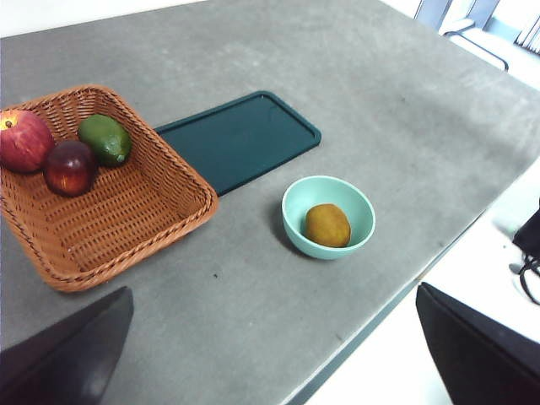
Bucketing x into two bins where bin 0 is the right half, which does the avocado at (105, 139) fall in, column 0 or column 1?
Column 1.

The plum at (70, 167) would fall on which page of a book spread, right or left, if the image is printed mirrored?
Right.

